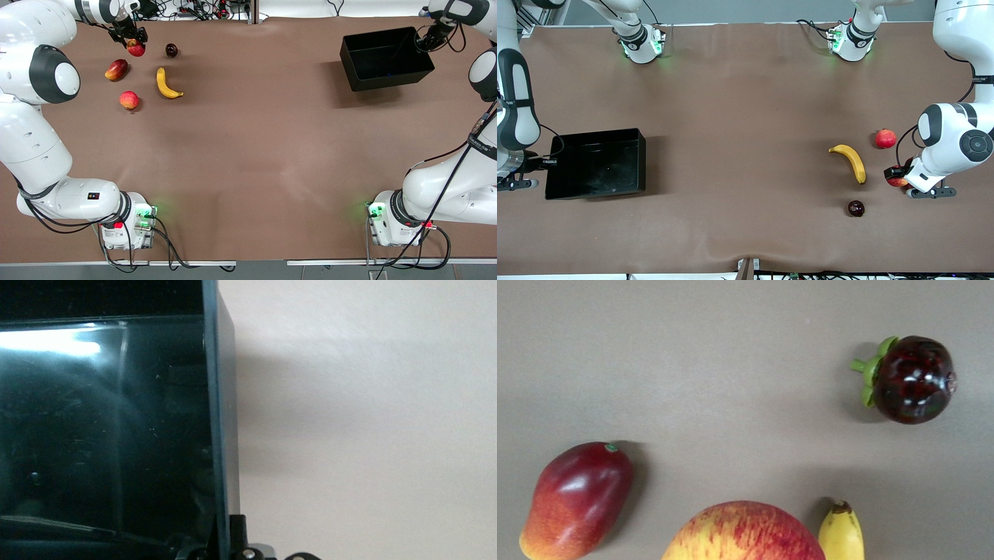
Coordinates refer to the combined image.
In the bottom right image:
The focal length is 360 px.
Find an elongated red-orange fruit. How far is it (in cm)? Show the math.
Location: (576, 501)
Edges: (537, 484), (614, 523)
Span in pixels = √((614 − 537)² + (523 − 484)²) = 86 px
True span ≈ 6.4 cm
Distance from the camera = focal length × true span / span in pixels = 360 × 6.4 / 86 = 26.8 cm
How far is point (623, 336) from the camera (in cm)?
30.1
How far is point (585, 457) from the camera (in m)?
0.27
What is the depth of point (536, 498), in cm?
27.5
